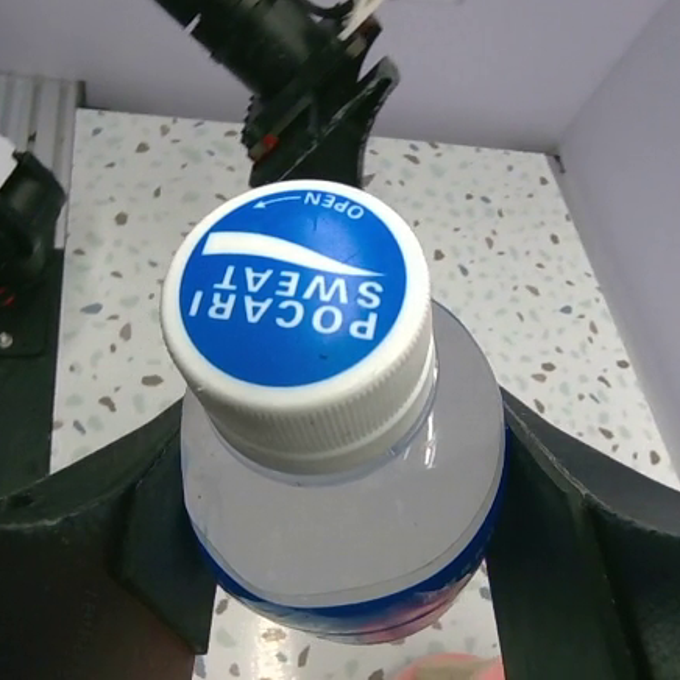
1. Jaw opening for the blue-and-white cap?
1.1 in
